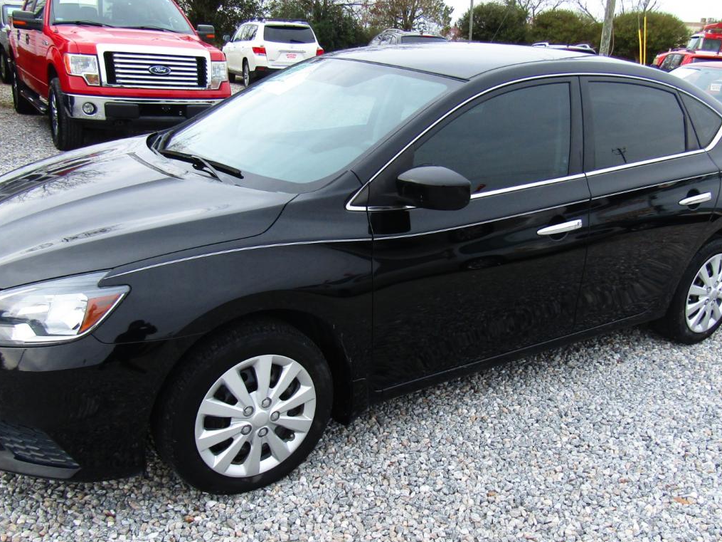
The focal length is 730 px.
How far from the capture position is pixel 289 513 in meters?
2.78

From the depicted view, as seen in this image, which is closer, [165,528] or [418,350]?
[165,528]

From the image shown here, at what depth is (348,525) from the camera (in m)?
2.73

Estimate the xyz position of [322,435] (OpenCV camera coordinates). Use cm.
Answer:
(-17, 72, 319)

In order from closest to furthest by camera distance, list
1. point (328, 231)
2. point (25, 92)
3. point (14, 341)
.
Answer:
1. point (14, 341)
2. point (328, 231)
3. point (25, 92)

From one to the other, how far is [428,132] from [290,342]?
3.49 feet

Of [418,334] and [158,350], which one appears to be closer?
[158,350]

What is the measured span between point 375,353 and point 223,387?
2.19ft

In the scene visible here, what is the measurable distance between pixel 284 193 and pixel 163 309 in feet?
2.43

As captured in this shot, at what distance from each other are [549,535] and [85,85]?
734cm

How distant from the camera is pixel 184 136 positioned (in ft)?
12.6

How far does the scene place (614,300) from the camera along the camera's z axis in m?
3.89

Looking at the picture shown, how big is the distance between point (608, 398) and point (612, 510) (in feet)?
3.24

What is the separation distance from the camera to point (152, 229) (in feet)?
8.66

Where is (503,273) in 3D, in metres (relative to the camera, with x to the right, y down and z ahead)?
(0.65, 0.01, 3.32)

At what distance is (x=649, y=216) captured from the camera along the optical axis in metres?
3.85

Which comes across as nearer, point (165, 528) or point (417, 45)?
point (165, 528)

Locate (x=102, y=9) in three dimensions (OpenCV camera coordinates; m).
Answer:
(-3.22, -3.24, 9.41)

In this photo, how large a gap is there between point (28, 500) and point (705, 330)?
3.83 metres

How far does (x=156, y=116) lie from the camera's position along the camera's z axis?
27.9 ft

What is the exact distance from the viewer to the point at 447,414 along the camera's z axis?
353 cm

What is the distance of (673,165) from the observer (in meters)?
3.98

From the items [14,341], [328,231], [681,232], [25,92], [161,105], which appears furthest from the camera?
[25,92]
